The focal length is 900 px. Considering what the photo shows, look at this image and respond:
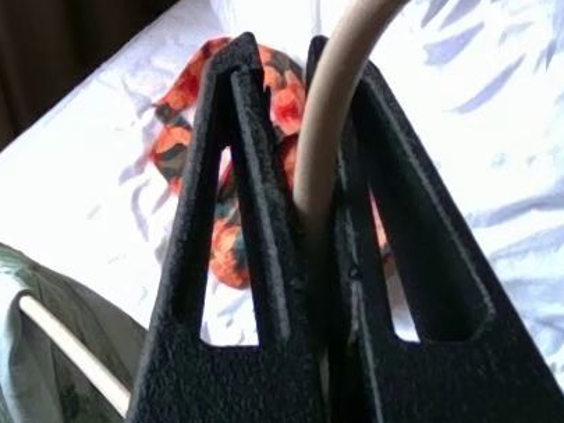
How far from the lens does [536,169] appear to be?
3.149 feet

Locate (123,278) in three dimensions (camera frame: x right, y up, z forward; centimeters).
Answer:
(-19.2, -7.8, 108.3)

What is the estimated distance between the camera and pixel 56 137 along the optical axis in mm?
1261

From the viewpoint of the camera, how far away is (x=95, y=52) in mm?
2190

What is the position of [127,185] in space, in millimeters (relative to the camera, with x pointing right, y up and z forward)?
(-208, 37, 1189)

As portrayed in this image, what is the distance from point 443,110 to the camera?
39.97 inches

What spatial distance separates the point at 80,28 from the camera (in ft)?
7.04

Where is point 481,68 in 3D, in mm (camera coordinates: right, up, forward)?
(216, 158, 984)

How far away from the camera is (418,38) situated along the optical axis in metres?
1.01

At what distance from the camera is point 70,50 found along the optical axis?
6.901 ft

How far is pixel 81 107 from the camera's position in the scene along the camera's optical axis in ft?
4.28

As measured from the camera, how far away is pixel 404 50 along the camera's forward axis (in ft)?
3.41
